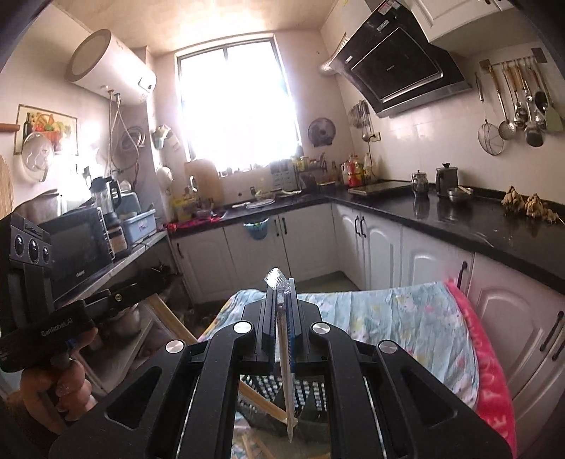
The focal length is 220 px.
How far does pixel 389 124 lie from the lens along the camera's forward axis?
55.00 inches

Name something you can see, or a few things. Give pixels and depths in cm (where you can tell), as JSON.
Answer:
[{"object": "dark green slotted utensil basket", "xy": [311, 399], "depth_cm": 26.5}, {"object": "microwave", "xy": [81, 247]}, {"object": "clear plastic chopstick", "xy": [287, 371]}]

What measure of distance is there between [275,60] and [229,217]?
1.846 metres

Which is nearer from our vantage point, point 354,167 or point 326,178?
point 354,167

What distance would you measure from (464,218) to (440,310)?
373 millimetres

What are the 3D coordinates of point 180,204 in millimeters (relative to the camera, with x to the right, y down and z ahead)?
(-942, -255, 1882)

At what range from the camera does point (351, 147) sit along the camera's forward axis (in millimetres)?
2022

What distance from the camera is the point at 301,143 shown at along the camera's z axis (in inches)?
78.89

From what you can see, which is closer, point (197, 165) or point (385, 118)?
point (385, 118)

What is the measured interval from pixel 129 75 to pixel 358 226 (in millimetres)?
1973

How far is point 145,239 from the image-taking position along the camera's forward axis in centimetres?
123.8

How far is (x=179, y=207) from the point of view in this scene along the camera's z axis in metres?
1.887

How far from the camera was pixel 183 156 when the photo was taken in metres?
1.870

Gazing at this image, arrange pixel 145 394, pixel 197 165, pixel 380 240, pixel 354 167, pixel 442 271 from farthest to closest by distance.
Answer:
1. pixel 197 165
2. pixel 354 167
3. pixel 380 240
4. pixel 442 271
5. pixel 145 394

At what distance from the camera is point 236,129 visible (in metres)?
1.966

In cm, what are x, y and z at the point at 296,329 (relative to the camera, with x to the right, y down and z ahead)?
(0.6, 3.8, 8.0)

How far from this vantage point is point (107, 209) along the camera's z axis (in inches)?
33.71

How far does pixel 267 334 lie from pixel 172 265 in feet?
5.486
